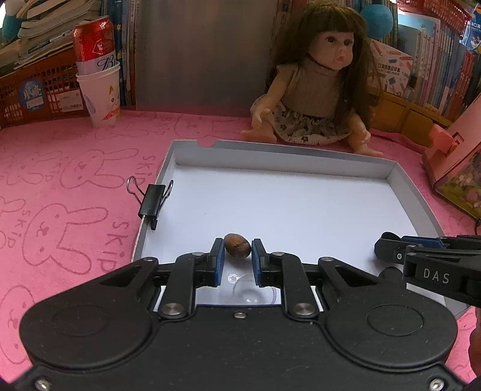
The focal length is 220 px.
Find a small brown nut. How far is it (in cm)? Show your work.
Position in the image: (237, 245)
Edges: (229, 254), (244, 237)
Size in pixels = √((244 - 229)² + (254 - 237)²) = 23 px
True size ≈ 1.7 cm
Depth = focal length × true size / size in pixels = 220 × 1.7 / 23 = 16.3 cm
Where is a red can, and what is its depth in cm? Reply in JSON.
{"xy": [93, 44], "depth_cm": 21.1}
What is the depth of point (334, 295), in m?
0.068
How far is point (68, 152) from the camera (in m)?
0.256
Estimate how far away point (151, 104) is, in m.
0.347
